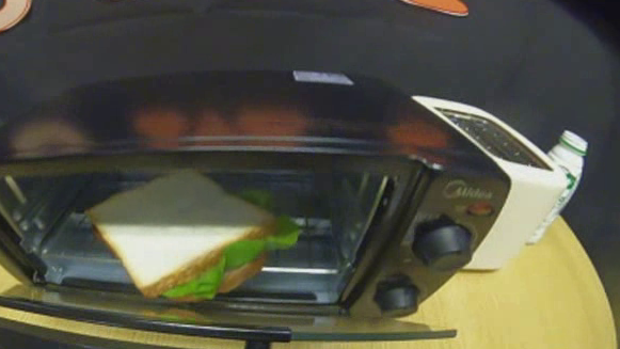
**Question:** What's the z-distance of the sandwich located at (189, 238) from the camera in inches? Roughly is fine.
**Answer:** 9

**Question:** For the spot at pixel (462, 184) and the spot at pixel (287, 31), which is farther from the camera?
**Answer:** spot at pixel (287, 31)

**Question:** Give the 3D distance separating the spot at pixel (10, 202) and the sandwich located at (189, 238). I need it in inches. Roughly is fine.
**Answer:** 6

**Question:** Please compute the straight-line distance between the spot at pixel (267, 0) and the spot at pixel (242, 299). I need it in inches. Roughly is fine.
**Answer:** 19

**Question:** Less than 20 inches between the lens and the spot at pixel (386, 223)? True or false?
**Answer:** True.

